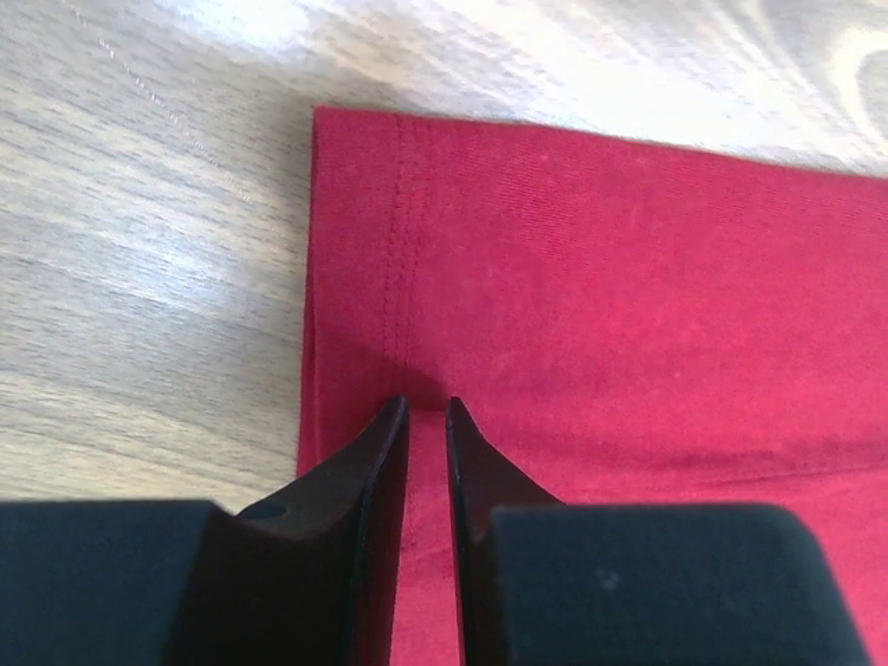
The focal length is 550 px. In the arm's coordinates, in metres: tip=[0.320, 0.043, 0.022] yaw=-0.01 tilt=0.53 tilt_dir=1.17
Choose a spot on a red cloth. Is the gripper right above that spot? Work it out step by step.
Red cloth: at (655, 319)
Where the gripper would land: (422, 403)
Gap right in the picture ≈ 0.068 m
Gap up in the picture ≈ 0.020 m
Picture right, in the arm's axes = (cos(yaw), sin(yaw)) = (cos(-0.01), sin(-0.01)) = (1.000, -0.010)
Picture up, in the arm's axes = (-sin(yaw), cos(yaw)) = (0.010, 1.000)
Move = gap right * picture right + gap up * picture up = 0.068 * (1.000, -0.010) + 0.020 * (0.010, 1.000) = (0.068, 0.019) m
Target = tip + move = (0.320, 0.043) + (0.068, 0.019) = (0.388, 0.062) m
Length of the move = sqrt(0.068^2 + 0.019^2) = 0.071 m
Lined up (within 0.02 m)? 0.071 >= 0.02, so no
